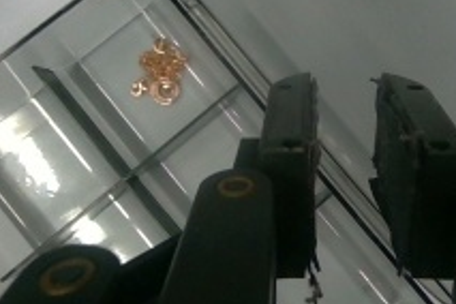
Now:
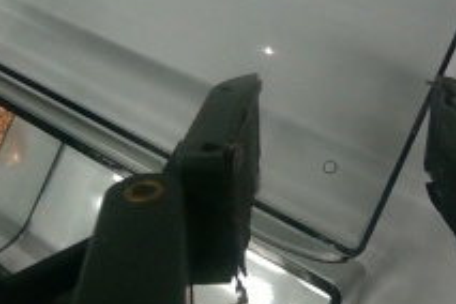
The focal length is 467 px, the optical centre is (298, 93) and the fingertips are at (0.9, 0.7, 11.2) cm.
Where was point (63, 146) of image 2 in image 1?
[212, 107]
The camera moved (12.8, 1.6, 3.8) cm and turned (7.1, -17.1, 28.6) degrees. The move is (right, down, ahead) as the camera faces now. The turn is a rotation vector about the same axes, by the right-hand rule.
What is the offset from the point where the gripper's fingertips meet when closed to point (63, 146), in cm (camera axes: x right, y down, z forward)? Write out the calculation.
Match in image 1: (212, 107)
Lens distortion: small
Without the rotation = (212, 107) rotated by (-7.1, 17.1, -28.6) degrees = (379, 169)
Disparity in x = 379 - 63 = 316 px
Pixels from centre = 379 - 298 = 81 px
Depth = (focal length · move right - pixels from centre · move ahead) / disparity = (467 · 12.8 - 81 · 3.8) / 316 = (5977.6 - 307.8) / 316 = 5669.8 / 316 = 17.9 cm
Right of the camera = (x - centre x) · depth / focal length = (63 - 298) · 17.9 / 467 = -9.0 cm
Down from the camera = (y - centre y) · depth / focal length = (146 - 93) · 17.9 / 467 = 2.0 cm
Offset = (right, down, depth) - fingertips = (-9.0, 2.0, 17.9) - (0.9, 0.7, 11.2) = (-9.9, 1.3, 6.7) cm
Would the fingertips close on that exact spot? no
